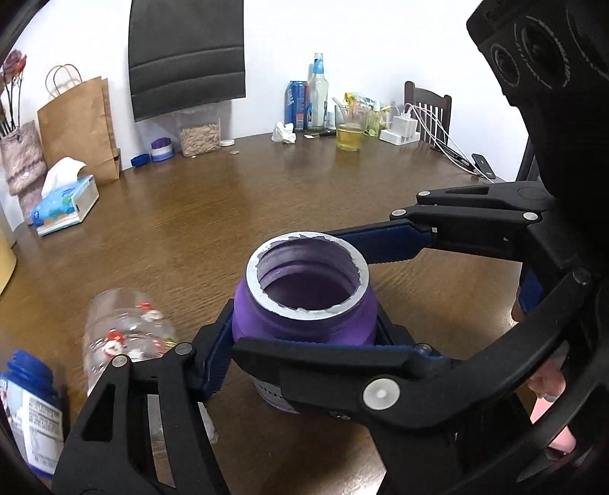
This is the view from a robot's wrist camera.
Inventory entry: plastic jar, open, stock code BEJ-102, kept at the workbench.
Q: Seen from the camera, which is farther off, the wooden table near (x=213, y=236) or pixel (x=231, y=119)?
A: The more distant is pixel (x=231, y=119).
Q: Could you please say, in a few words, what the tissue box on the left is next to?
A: Next to the brown paper bag
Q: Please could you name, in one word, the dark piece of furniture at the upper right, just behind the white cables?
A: Chair
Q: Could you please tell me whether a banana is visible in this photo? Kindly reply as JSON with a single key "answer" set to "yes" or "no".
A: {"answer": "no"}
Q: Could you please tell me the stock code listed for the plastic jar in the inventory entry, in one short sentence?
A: The stock code listed for the plastic jar is BEJ-102.
